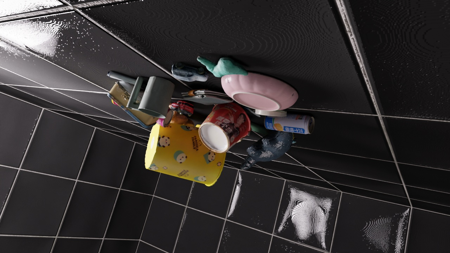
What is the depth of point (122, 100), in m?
1.00
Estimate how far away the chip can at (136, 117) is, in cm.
112.1
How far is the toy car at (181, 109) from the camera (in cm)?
113.1
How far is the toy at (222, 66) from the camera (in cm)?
69.1
